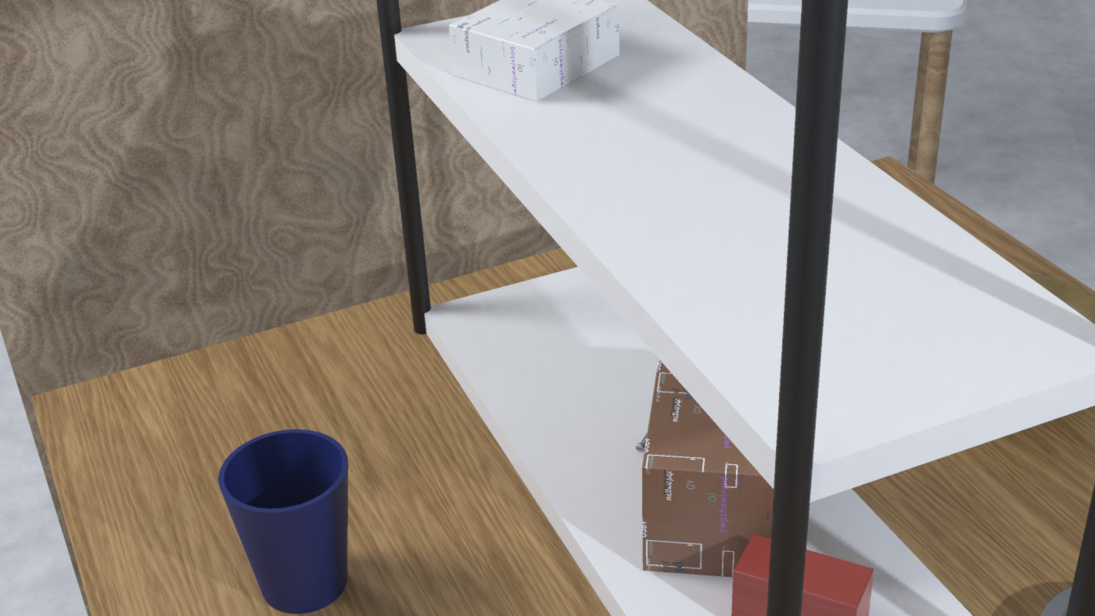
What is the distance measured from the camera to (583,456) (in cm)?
87.0

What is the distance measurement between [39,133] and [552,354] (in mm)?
479

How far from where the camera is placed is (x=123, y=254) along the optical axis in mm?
1229

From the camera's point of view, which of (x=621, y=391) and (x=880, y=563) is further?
(x=621, y=391)

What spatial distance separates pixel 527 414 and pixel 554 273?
0.168 metres

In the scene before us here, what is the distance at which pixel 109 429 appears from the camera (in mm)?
942

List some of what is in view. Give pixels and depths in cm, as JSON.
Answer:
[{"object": "cup", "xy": [296, 535], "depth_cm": 75.4}]

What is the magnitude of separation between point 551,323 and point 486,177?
0.386 meters

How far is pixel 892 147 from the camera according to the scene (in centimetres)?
258.4

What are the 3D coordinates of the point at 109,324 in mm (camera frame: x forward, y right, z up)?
(1255, -382, -14)

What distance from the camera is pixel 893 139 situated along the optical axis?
2.609 m

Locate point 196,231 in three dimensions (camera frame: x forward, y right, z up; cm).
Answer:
(124.7, -30.4, 6.7)

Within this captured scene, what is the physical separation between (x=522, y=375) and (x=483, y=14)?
0.242 meters

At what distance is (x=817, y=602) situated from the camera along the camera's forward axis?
0.713 meters

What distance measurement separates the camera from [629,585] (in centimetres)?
77.7

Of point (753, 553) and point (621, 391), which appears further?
point (621, 391)

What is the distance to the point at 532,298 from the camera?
1019 mm

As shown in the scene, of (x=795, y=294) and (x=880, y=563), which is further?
(x=880, y=563)
